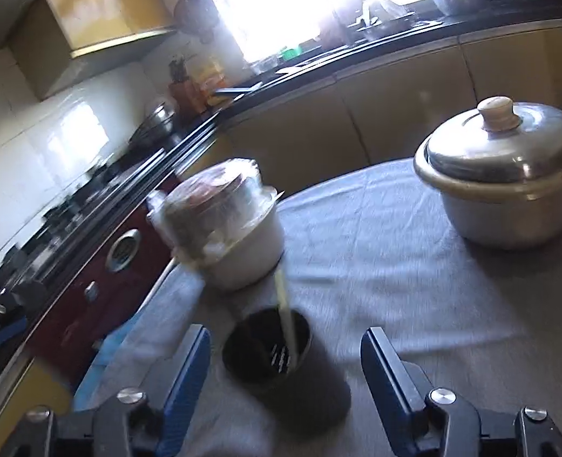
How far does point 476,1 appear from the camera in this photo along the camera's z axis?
3.011 ft

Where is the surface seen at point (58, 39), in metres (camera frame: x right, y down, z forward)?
(-0.795, -0.690, 0.843)

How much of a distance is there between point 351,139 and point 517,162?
0.871 metres

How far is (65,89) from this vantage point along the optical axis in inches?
44.07

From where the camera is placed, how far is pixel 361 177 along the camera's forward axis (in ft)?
1.962

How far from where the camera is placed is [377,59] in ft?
2.974

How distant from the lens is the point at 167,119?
139.1 cm

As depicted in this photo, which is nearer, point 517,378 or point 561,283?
point 517,378

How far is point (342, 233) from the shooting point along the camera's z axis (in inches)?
19.23

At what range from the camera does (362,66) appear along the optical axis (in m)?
0.930

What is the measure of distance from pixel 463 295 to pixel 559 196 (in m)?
0.144

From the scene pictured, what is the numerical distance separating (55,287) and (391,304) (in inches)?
21.72

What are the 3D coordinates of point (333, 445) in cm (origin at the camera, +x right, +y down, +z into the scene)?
(4.5, 18.4, 23.6)

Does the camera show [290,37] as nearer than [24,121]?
No

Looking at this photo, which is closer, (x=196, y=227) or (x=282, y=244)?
(x=196, y=227)

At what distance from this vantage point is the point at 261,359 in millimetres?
261

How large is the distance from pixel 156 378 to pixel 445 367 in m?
0.255

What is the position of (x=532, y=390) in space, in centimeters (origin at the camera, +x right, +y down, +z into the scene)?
(20.0, 12.6, 18.3)

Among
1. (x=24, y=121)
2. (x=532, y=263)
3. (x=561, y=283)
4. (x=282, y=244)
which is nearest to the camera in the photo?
(x=561, y=283)

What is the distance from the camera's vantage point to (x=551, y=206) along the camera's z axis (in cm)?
24.2

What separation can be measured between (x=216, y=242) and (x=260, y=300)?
0.100 metres

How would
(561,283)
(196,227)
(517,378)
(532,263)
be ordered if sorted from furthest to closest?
(196,227)
(532,263)
(561,283)
(517,378)

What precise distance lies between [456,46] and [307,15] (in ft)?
2.851
